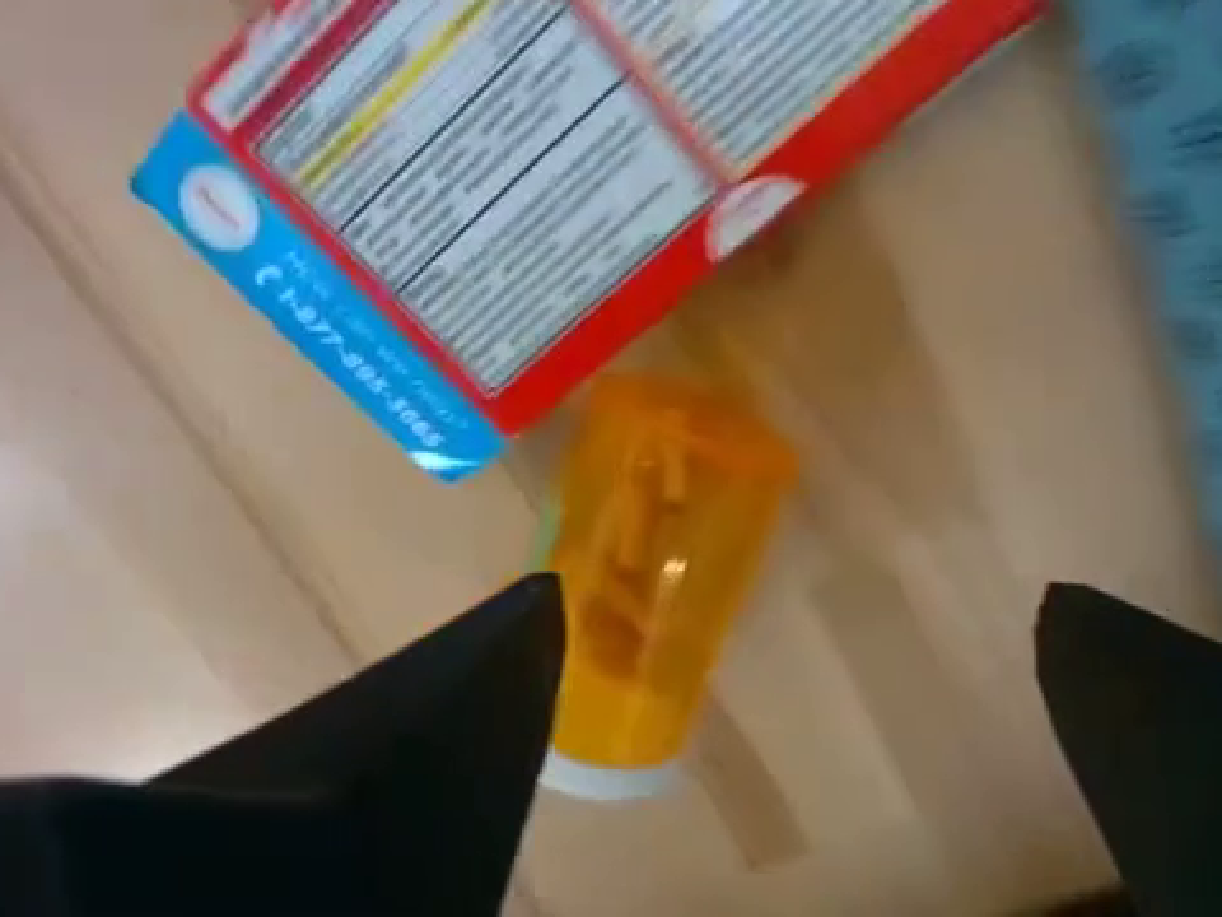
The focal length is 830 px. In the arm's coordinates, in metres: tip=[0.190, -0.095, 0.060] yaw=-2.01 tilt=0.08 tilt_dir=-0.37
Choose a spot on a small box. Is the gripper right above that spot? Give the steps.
Small box: at (563, 177)
Going straight down, the gripper lands at: (782, 505)
Offset right in the picture ≈ -0.036 m
Offset up in the picture ≈ 0.057 m
Picture right, in the arm's axes = (cos(yaw), sin(yaw)) = (cos(-2.01), sin(-2.01)) = (-0.425, -0.905)
Picture up, in the arm's axes = (-sin(yaw), cos(yaw)) = (0.905, -0.425)
Move = offset right × picture right + offset up × picture up = -0.036 × (-0.425, -0.905) + 0.057 × (0.905, -0.425) = (0.067, 0.008) m
New position = tip + move = (0.190, -0.095) + (0.067, 0.008) = (0.257, -0.087) m
Distance to move = √(0.067² + 0.008²) = 0.067 m
Lined up (within 0.02 m)? 0.067 ≥ 0.02, so no
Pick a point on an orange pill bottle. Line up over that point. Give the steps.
Orange pill bottle: at (642, 612)
Going straight down, the gripper lands at: (782, 505)
Offset right in the picture ≈ -0.025 m
Offset up in the picture ≈ -0.016 m
Picture right, in the arm's axes = (cos(yaw), sin(yaw)) = (cos(-2.01), sin(-2.01)) = (-0.425, -0.905)
Picture up, in the arm's axes = (-sin(yaw), cos(yaw)) = (0.905, -0.425)
Move = offset right × picture right + offset up × picture up = -0.025 × (-0.425, -0.905) + (-0.016) × (0.905, -0.425) = (-0.004, 0.029) m
New position = tip + move = (0.190, -0.095) + (-0.004, 0.029) = (0.186, -0.066) m
Distance to move = √((-0.004)² + 0.029²) = 0.029 m
Lined up before moving (within 0.02 m)? 0.029 ≥ 0.02, so no
